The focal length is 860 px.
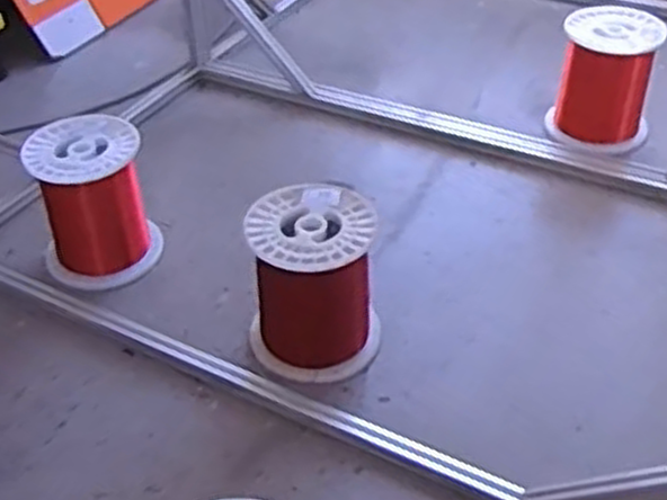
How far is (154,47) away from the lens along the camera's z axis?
2116 millimetres

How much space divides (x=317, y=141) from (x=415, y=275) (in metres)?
0.44

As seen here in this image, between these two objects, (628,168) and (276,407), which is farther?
(628,168)

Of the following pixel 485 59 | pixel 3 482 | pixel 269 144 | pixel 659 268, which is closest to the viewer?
pixel 3 482

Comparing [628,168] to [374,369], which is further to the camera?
[628,168]

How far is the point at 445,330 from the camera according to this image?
140.0 centimetres

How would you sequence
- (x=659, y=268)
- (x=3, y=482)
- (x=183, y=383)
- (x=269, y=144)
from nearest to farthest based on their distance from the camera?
1. (x=3, y=482)
2. (x=183, y=383)
3. (x=659, y=268)
4. (x=269, y=144)

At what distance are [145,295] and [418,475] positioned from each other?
58.4cm

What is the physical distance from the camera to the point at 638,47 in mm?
1668

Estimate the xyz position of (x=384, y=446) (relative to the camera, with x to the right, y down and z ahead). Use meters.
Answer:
(0.071, 0.272, 1.187)

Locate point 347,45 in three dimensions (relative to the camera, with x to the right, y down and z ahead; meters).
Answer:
(0.035, -0.516, 2.164)

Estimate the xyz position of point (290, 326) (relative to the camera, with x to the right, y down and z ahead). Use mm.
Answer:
(-66, 116, 1300)

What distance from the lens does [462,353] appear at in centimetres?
136.1

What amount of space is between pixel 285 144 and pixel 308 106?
170 mm

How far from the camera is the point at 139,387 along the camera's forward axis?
129.7 cm

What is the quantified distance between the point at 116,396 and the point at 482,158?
869 mm

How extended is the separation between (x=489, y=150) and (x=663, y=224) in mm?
358

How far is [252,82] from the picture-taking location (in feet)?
6.47

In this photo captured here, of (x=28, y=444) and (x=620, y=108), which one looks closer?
(x=28, y=444)

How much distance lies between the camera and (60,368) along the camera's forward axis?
1340 millimetres

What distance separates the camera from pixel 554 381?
130.7 cm

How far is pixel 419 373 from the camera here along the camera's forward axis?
1328 mm

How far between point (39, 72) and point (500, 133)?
3.776 ft
